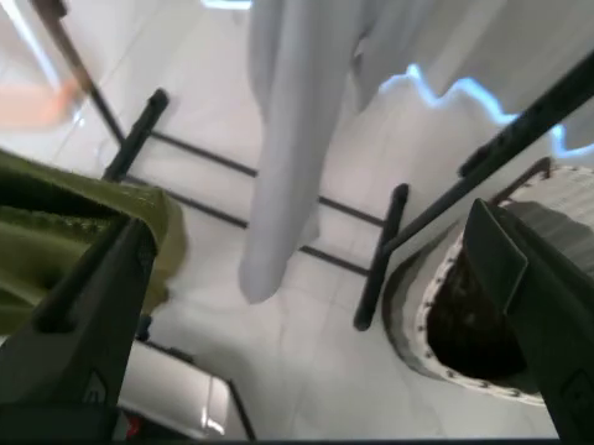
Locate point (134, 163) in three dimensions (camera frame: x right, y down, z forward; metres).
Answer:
(-0.436, -0.158, 1.052)

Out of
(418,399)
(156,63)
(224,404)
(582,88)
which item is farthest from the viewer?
(156,63)

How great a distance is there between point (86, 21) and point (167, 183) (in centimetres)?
60.1

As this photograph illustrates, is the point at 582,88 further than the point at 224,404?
No

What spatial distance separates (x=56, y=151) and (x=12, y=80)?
0.27m

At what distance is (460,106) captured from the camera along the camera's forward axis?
48.63 inches

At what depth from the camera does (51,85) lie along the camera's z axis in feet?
3.60

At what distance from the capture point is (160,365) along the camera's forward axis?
26.68 inches

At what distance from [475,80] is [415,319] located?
3.057 feet

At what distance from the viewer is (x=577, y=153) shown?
123.4cm

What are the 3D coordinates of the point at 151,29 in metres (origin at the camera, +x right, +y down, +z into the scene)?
(-0.447, -0.594, 1.201)

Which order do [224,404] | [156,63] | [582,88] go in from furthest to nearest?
1. [156,63]
2. [224,404]
3. [582,88]

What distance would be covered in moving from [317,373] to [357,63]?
71.8 cm

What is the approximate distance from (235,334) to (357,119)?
697mm

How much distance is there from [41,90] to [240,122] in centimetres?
56.4

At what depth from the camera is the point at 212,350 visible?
0.93 meters

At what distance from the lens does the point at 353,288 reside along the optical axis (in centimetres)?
101.7

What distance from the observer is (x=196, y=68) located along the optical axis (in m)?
1.18

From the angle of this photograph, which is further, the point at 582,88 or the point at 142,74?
the point at 142,74

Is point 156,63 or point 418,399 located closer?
point 418,399

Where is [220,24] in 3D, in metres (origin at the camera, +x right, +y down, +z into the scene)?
(-0.239, -0.623, 1.236)

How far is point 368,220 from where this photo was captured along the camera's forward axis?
3.539 feet

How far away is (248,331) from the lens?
3.123ft
